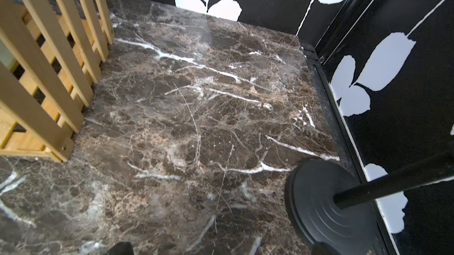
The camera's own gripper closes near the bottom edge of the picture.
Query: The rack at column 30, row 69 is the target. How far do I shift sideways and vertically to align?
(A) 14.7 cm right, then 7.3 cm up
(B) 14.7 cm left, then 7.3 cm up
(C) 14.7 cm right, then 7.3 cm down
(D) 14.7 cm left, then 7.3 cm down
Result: (B) 14.7 cm left, then 7.3 cm up
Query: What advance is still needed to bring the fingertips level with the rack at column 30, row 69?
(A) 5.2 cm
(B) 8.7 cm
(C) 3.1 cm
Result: (B) 8.7 cm
